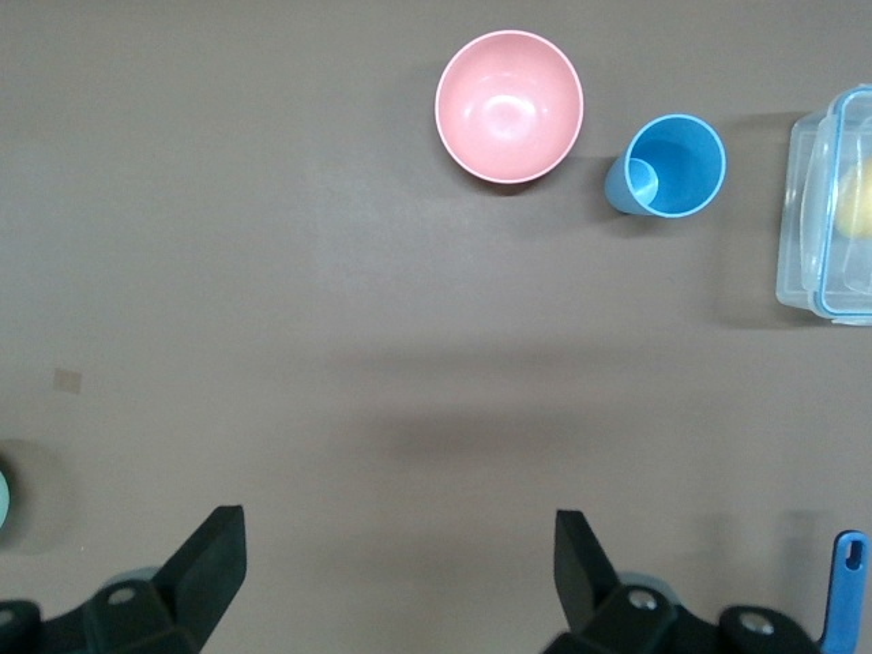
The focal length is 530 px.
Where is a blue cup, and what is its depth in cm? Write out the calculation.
Position in the image: (671, 170)
Endpoints: (665, 116), (665, 217)
Apparent size = 217 - 116 = 101 px
Real size ≈ 9.1 cm
Depth = focal length * real size / apparent size = 530 * 9.1 / 101 = 47.8 cm
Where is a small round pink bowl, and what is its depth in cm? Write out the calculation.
Position in the image: (510, 98)
Endpoints: (508, 30), (508, 183)
Apparent size = 183 - 30 = 153 px
Real size ≈ 13.4 cm
Depth = focal length * real size / apparent size = 530 * 13.4 / 153 = 46.4 cm
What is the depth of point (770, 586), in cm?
58.1
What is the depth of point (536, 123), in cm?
51.2
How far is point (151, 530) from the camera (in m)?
0.58
